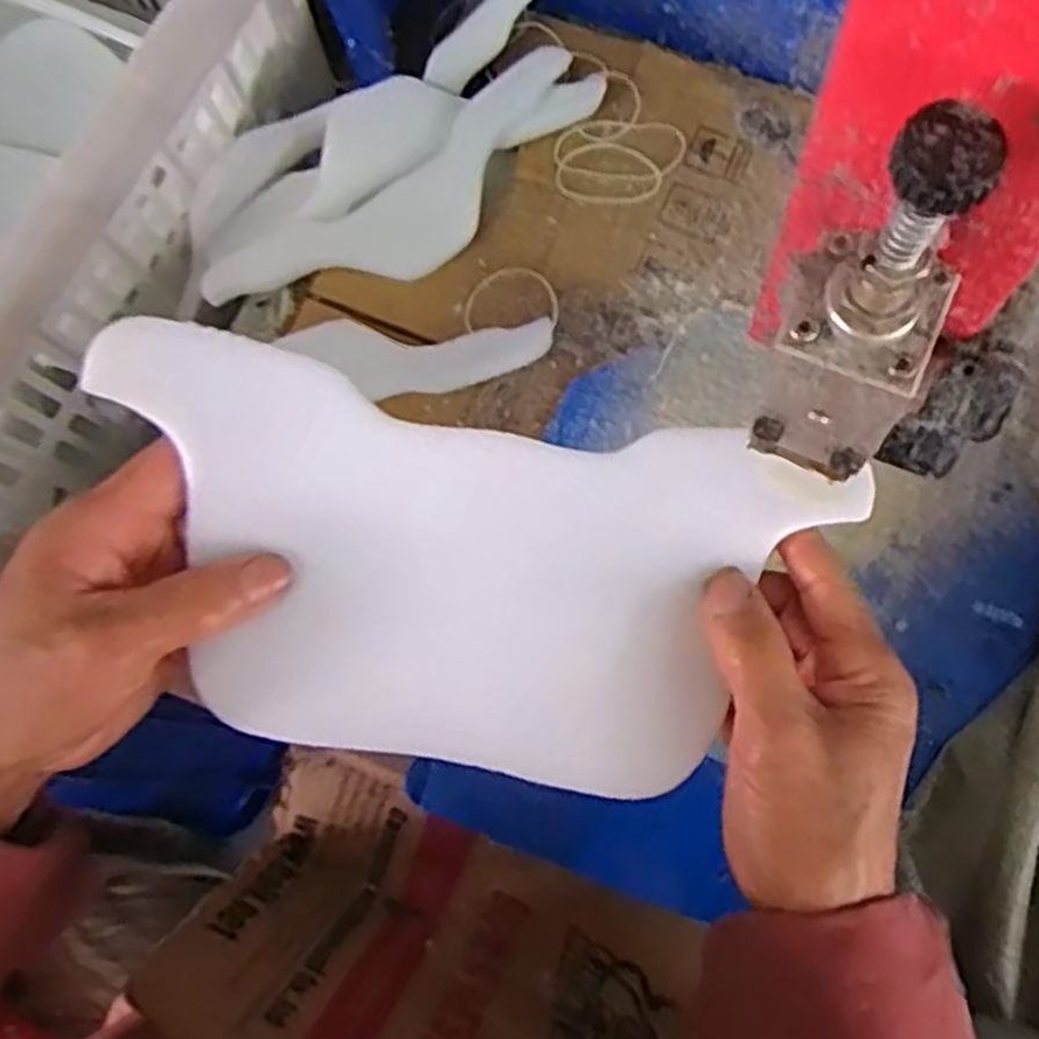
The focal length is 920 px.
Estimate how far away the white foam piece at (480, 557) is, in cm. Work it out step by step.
Endpoints: (81, 363), (870, 517)
Real size ≈ 28.1 cm
Size in pixels = √((870 - 81)² + (517 - 363)²) = 804 px
Distance from the camera = focal length · real size / size in pixels = 920 · 28.1 / 804 = 32.2 cm
